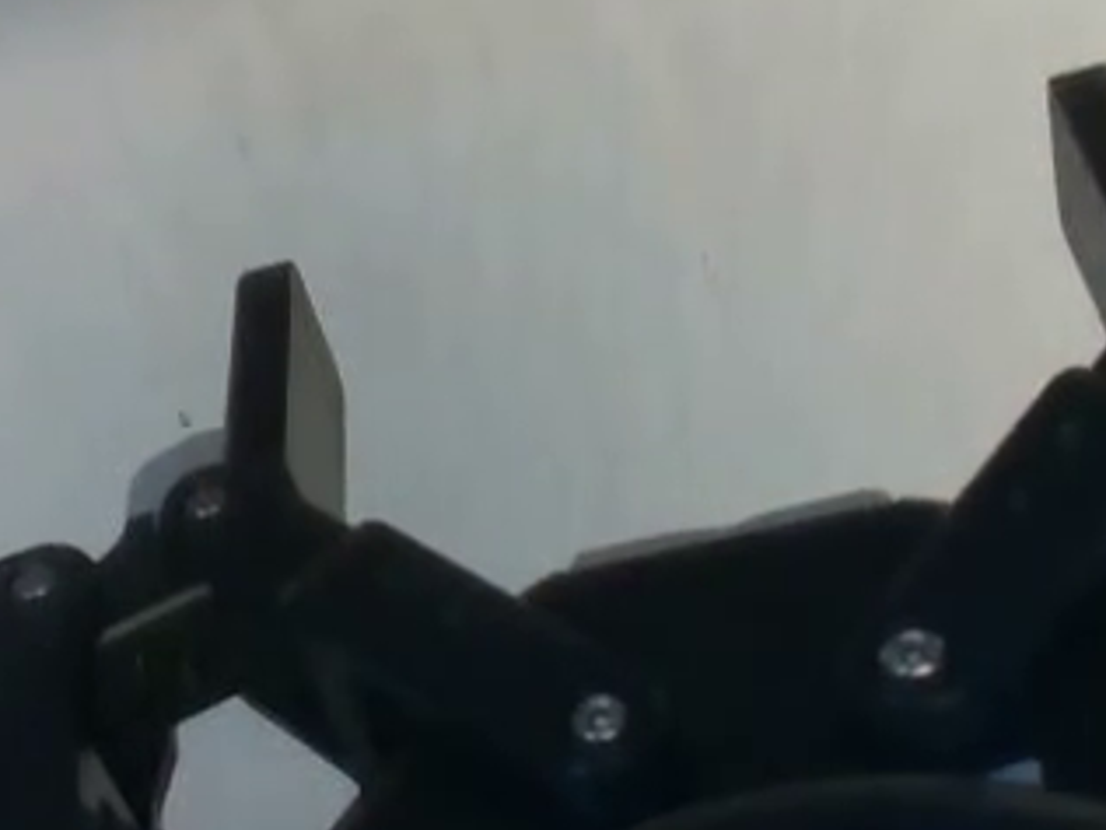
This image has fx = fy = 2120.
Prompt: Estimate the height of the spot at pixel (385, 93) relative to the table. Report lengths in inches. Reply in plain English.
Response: It's 0.0 in up.

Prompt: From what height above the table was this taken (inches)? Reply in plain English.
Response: It's 17.2 in up.

